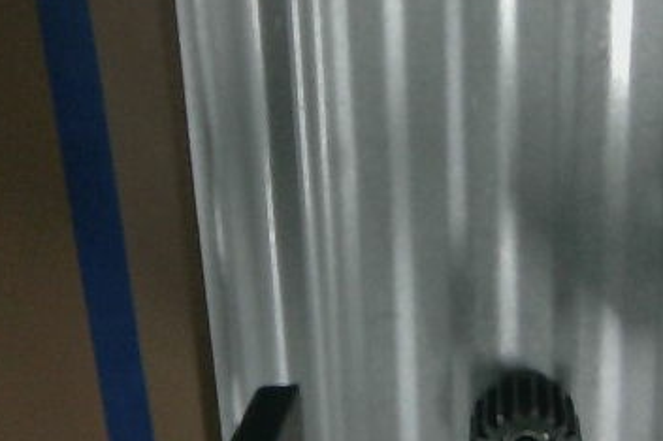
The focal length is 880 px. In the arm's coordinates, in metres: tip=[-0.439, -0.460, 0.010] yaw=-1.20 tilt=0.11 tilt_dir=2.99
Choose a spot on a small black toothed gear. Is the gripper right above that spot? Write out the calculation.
Small black toothed gear: at (524, 432)
Going straight down, the gripper lands at: (524, 408)
Gap right in the picture ≈ 0.000 m
Gap up in the picture ≈ -0.005 m
Picture right, in the arm's axes = (cos(yaw), sin(yaw)) = (cos(-1.20), sin(-1.20)) = (0.362, -0.932)
Picture up, in the arm's axes = (-sin(yaw), cos(yaw)) = (0.932, 0.362)
Move = gap right * picture right + gap up * picture up = 0.000 * (0.362, -0.932) + (-0.005) * (0.932, 0.362) = (-0.005, -0.002) m
New position = tip + move = (-0.439, -0.460) + (-0.005, -0.002) = (-0.444, -0.462) m
Distance to move = sqrt((-0.005)^2 + (-0.002)^2) = 0.005 m
Lined up (within 0.02 m)? 0.005 < 0.02, so yes
